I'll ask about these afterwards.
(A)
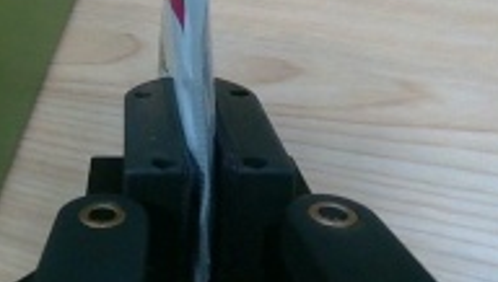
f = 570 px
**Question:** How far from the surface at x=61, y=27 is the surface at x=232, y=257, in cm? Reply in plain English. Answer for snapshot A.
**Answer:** Straight-line distance, the surface at x=232, y=257 to the surface at x=61, y=27: 12.9 cm.

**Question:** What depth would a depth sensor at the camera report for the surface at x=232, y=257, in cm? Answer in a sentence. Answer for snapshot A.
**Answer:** Relative to the camera, the surface at x=232, y=257 sits at a depth of 8.2 cm.

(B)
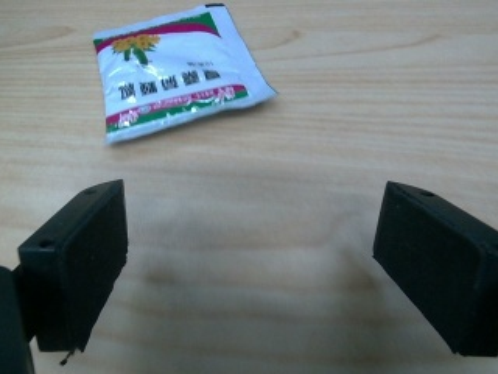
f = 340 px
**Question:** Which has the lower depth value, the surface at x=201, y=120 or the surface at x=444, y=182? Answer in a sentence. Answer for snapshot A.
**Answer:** Between the surface at x=201, y=120 and the surface at x=444, y=182, the one more in the foreground is the surface at x=201, y=120.

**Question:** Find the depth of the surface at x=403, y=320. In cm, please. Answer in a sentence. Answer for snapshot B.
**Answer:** The image puts the surface at x=403, y=320 at a depth of 10.5 cm.

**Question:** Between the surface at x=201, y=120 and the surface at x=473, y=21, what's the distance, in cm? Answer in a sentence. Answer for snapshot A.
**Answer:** The distance from the surface at x=201, y=120 to the surface at x=473, y=21 is 13.7 cm.

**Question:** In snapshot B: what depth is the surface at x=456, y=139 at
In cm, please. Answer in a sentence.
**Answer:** The z-distance from the camera to the surface at x=456, y=139 is 13.9 cm.

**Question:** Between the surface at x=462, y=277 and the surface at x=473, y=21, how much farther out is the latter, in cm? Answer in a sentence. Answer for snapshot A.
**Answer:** From the viewpoint, the surface at x=473, y=21 is farther than the surface at x=462, y=277 by approximately 4.0 cm.

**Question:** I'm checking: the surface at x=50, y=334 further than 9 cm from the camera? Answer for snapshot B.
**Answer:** no

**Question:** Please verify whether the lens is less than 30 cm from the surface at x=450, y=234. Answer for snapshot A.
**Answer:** yes

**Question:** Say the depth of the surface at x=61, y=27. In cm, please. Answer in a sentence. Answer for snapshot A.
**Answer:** The surface at x=61, y=27 lies at roughly 18.2 cm from the camera.

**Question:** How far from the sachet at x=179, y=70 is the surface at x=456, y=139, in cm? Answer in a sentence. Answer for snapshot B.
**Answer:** The actual distance between the surface at x=456, y=139 and the sachet at x=179, y=70 is close to 11.5 cm.

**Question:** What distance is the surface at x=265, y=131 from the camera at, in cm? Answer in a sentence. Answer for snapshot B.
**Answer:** The range from the camera to the surface at x=265, y=131 is 13.9 cm.

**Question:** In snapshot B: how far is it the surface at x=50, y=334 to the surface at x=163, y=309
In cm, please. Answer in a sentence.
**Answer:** Going straight from the surface at x=50, y=334 to the surface at x=163, y=309 covers 4.3 cm.

